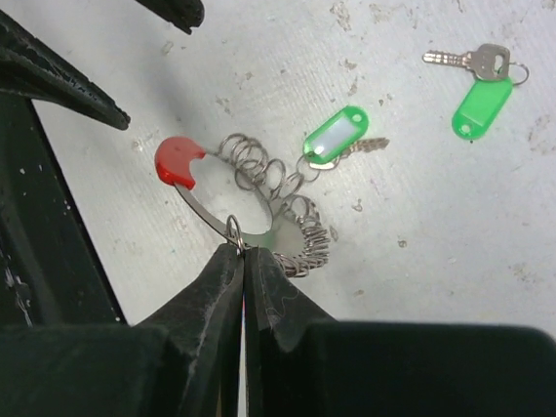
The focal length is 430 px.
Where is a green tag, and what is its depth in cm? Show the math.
Position in the image: (337, 133)
Edges: (307, 159), (364, 112)
Size in pixels = sqrt((364 - 307)**2 + (159 - 112)**2) = 74 px
Physical size ~ 4.8 cm
Distance from the camera = focal length * physical size / size in pixels = 430 * 4.8 / 74 = 27.9 cm
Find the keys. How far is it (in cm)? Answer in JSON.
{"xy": [471, 60], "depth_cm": 27.3}
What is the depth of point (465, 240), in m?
0.27
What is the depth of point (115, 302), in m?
0.30
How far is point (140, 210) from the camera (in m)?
0.30
